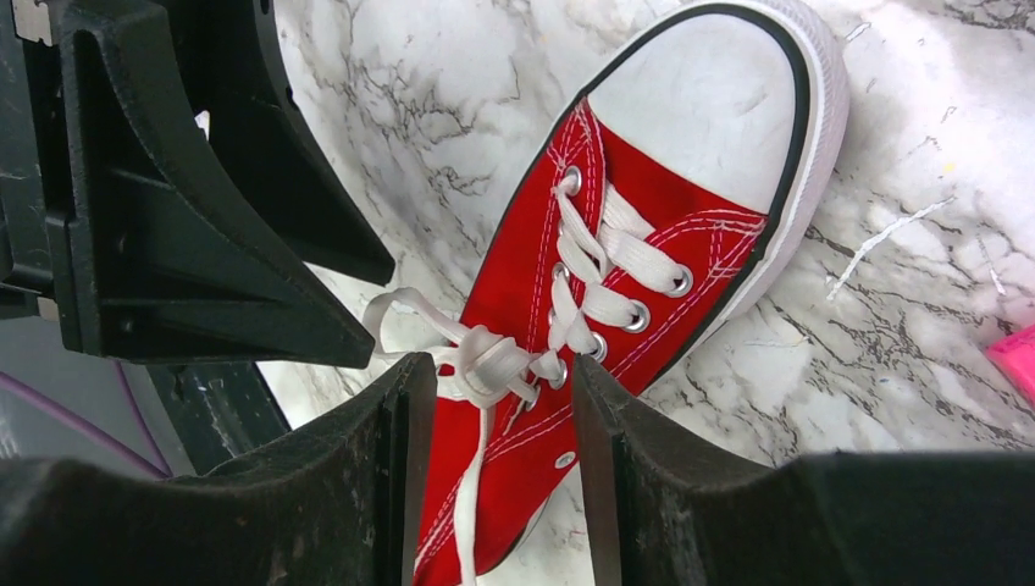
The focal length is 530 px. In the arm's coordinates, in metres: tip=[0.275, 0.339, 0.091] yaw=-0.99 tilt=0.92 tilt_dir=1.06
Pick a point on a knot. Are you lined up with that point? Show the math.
Knot: at (488, 363)
Spot straight below the gripper: (542, 350)
Gap right in the image ≈ -0.018 m
Gap up in the image ≈ -0.005 m
Image right, in the arm's axes = (cos(yaw), sin(yaw)) = (cos(-0.99), sin(-0.99)) = (0.549, -0.836)
Image up, in the arm's axes = (-sin(yaw), cos(yaw)) = (0.836, 0.549)
Move = gap right × image right + gap up × image up = -0.018 × (0.549, -0.836) + (-0.005) × (0.836, 0.549) = (-0.014, 0.012) m
Goal = tip + move = (0.275, 0.339) + (-0.014, 0.012) = (0.261, 0.351) m
Distance to move = √((-0.014)² + 0.012²) = 0.018 m
Lined up (within 0.02 m)? 0.018 < 0.02, so yes
